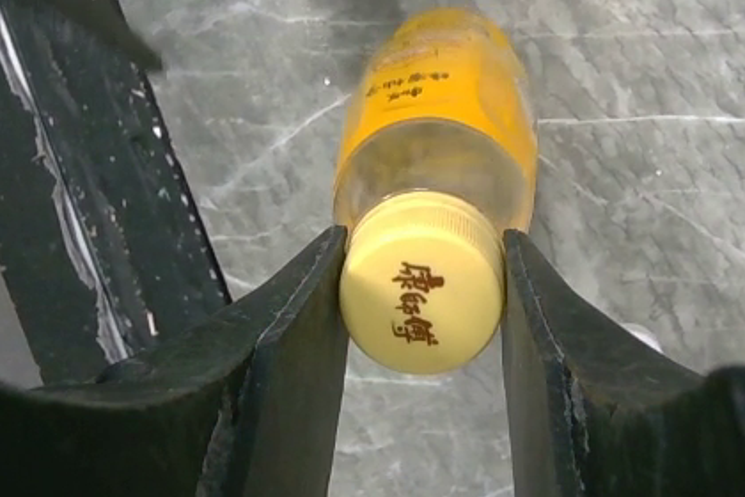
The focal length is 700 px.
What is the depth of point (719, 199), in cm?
31.9
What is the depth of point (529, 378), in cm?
8.7
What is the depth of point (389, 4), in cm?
34.4
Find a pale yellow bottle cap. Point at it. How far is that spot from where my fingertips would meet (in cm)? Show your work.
Where the fingertips would meet: pixel (424, 246), depth: about 14.9 cm
Pale yellow bottle cap: pixel (423, 274), depth: about 12.0 cm
Ahead = object depth - fingertip depth = 12.0 - 14.9 = -2.9 cm
Right of the fingertips: about 0.1 cm
Down from the fingertips: about 0.1 cm
Straight-line distance = sqrt(ahead^2 + right^2 + down^2) = sqrt((-2.9)^2 + 0.1^2 + 0.1^2) = 2.9 cm
